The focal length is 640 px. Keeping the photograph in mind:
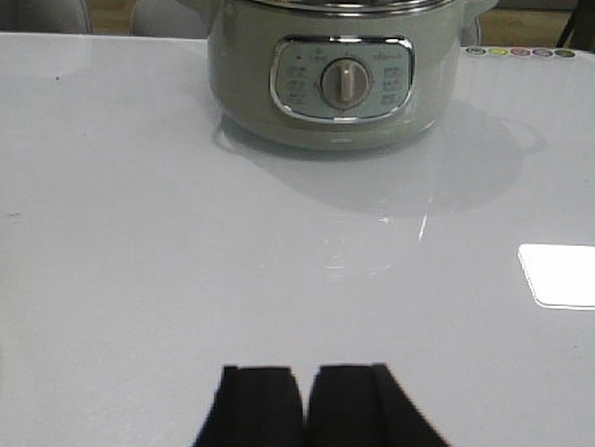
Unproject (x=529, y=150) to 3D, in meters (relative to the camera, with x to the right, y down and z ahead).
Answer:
(0.226, -0.070, 0.630)

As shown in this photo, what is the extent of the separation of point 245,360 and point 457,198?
0.841 feet

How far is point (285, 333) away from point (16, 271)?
205 mm

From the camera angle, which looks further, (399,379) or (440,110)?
(440,110)

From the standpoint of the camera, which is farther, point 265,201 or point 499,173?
point 499,173

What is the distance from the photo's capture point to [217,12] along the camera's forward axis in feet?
1.878

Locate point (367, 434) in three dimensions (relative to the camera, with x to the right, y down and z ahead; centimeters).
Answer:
(1.1, 3.2, 9.7)

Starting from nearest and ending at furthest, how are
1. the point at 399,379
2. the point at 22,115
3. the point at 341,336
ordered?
the point at 399,379 → the point at 341,336 → the point at 22,115

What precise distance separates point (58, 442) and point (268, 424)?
29.8 centimetres

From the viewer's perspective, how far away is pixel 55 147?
2.007 feet

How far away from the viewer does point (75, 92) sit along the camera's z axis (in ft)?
2.324

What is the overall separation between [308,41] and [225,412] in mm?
459

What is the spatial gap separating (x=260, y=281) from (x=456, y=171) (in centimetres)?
23.7

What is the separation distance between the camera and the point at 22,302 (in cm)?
44.1

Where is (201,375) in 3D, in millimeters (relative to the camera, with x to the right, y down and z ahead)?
(-59, 93, 391)

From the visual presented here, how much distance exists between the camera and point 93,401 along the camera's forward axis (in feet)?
1.231

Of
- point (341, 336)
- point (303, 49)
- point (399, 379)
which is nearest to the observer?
point (399, 379)

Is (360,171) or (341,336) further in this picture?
(360,171)

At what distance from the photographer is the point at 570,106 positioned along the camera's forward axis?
28.02 inches

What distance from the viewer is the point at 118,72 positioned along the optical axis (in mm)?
752

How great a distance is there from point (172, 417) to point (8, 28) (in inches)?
30.49

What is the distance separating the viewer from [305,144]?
0.582 m

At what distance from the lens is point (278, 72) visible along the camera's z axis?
1.778 ft
